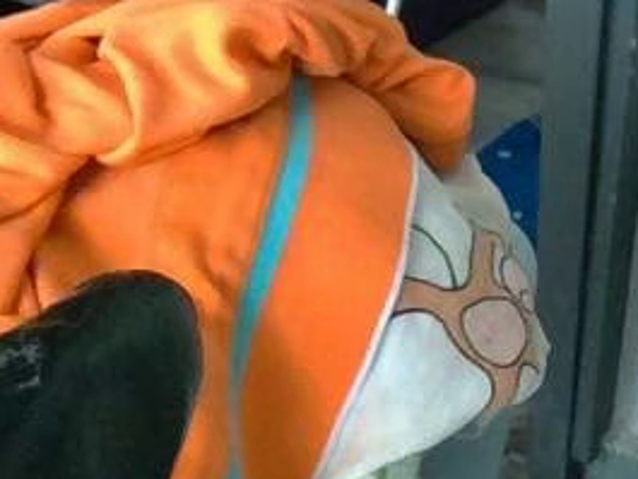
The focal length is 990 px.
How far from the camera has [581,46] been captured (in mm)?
758

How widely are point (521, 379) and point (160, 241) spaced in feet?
0.40

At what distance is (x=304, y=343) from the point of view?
274mm

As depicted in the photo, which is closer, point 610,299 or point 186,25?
point 186,25

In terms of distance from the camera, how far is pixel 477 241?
12.66 inches

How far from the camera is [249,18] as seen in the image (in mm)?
292

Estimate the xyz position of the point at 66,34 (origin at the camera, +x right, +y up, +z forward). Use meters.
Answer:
(-0.074, 0.061, 0.307)

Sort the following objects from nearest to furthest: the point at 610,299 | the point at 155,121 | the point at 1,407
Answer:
1. the point at 1,407
2. the point at 155,121
3. the point at 610,299

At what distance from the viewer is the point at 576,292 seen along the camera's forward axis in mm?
874

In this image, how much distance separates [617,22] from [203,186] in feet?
1.81

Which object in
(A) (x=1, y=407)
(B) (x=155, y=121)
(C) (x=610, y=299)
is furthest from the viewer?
(C) (x=610, y=299)

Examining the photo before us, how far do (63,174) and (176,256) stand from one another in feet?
0.12

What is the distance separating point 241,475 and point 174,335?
16.4 centimetres

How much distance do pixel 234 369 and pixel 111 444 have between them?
0.19m

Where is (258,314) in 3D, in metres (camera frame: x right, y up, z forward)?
(-0.016, -0.021, 0.275)

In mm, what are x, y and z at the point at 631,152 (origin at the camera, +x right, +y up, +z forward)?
(263, 73, 808)

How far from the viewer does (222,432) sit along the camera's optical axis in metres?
0.25

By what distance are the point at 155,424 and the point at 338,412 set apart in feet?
0.59

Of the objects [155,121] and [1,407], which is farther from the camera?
[155,121]

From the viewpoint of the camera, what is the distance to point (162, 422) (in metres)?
0.10

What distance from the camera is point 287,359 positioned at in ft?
0.90

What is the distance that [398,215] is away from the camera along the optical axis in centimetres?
29.7

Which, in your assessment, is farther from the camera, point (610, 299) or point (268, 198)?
point (610, 299)
